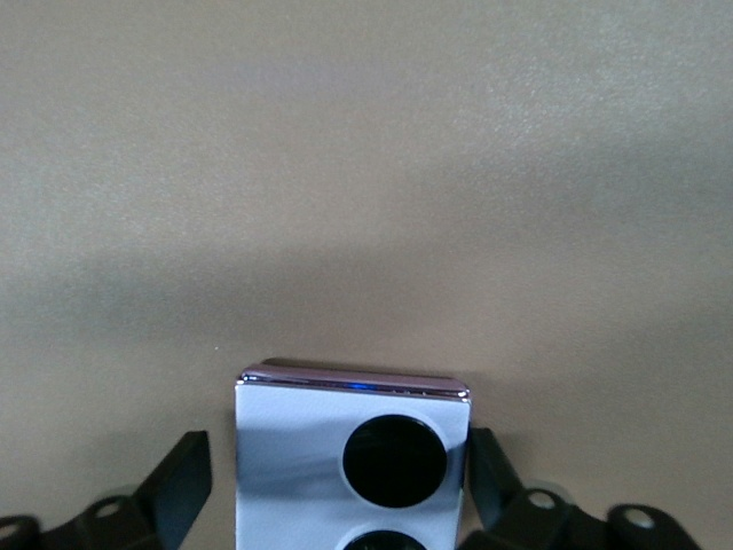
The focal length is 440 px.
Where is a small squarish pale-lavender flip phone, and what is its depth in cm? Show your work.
Position in the image: (352, 452)
Opposite edges: (237, 456), (464, 456)
Size in the image = 464 - 237 = 227 px
True size: about 7.0 cm
Distance from the camera = focal length * true size / size in the image = 440 * 7.0 / 227 = 13.6 cm
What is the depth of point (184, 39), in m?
0.135
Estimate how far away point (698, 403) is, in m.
0.145
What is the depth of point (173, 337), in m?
0.151
